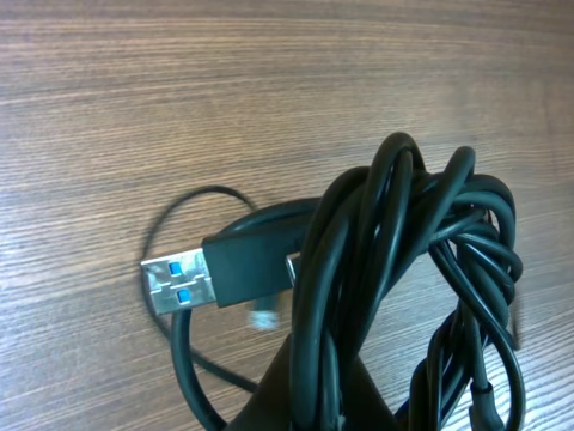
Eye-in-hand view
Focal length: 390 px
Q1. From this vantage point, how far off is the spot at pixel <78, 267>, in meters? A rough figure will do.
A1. About 0.22 m.

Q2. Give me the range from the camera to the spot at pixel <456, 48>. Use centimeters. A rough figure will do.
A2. About 32 cm.

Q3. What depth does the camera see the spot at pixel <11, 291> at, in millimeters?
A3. About 214 mm.

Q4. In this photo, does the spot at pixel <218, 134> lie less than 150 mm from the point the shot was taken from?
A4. No.

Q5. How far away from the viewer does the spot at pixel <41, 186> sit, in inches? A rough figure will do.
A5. About 9 in.

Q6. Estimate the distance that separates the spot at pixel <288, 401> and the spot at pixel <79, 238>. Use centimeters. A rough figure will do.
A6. About 20 cm.

